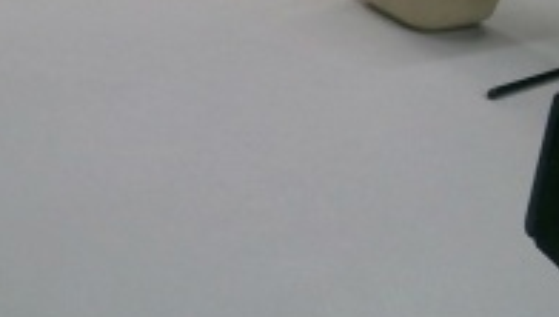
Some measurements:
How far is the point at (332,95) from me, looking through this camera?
35.0 centimetres.
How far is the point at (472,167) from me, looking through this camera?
31.7 centimetres.
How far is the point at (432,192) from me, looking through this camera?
29.4 centimetres.
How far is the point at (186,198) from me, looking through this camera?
25.3 centimetres.
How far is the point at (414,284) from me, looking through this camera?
24.3 centimetres.
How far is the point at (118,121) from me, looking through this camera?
28.8 centimetres.
